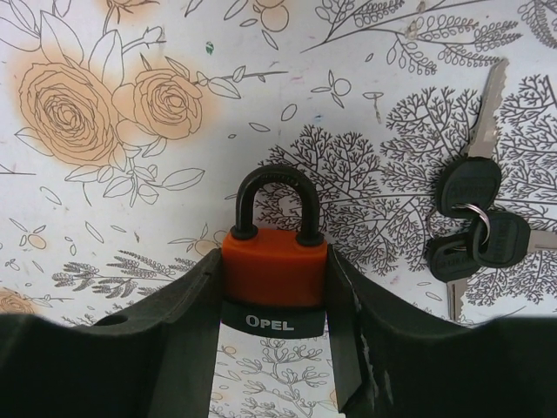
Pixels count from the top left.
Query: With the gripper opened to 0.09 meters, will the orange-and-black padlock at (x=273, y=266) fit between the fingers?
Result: Yes
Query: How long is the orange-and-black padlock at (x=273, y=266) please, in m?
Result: 0.070 meters
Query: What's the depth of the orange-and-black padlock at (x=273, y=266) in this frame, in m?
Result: 0.130 meters
